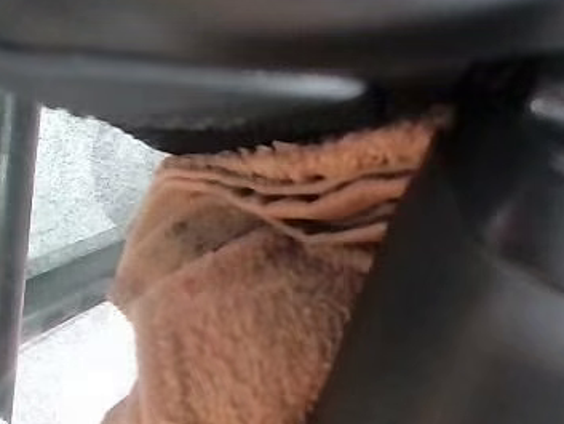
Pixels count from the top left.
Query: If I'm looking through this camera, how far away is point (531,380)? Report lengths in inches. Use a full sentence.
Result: The camera sees point (531,380) at a depth of 2.0 in.
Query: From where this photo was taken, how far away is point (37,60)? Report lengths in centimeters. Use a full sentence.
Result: Point (37,60) appears at a camera distance of 6.7 cm.
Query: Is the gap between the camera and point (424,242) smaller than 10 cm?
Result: yes
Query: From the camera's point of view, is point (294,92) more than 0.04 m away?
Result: yes
